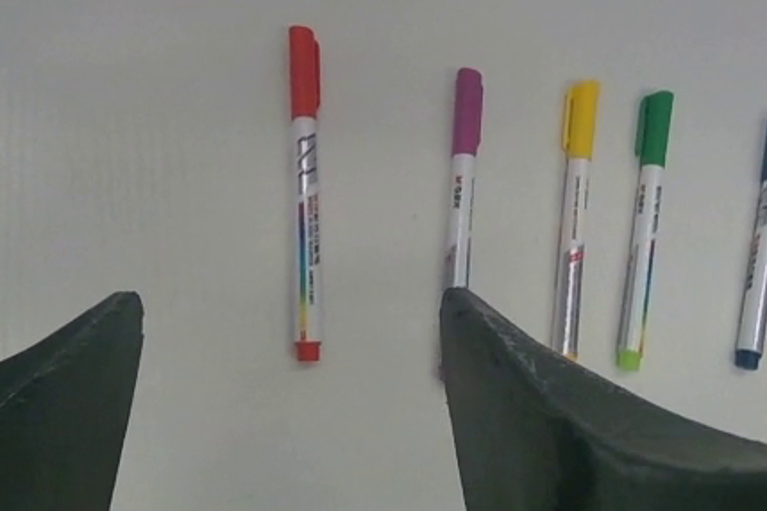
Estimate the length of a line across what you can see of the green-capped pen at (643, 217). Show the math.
Actual span ≈ 13.9 cm
Opposite edges: (626, 368), (658, 91)
Span in pixels = √((658 − 626)² + (368 − 91)²) = 279 px
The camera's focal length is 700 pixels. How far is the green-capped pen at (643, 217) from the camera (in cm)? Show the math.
Depth = focal length × actual span / span in pixels = 700 × 13.9 / 279 = 34.9 cm
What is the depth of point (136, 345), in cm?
14.3
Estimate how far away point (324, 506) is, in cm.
26.6
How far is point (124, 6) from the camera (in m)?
0.293
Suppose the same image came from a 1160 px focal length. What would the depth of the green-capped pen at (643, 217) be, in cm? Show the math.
Depth = focal length × actual span / span in pixels = 1160 × 13.9 / 279 = 57.8 cm
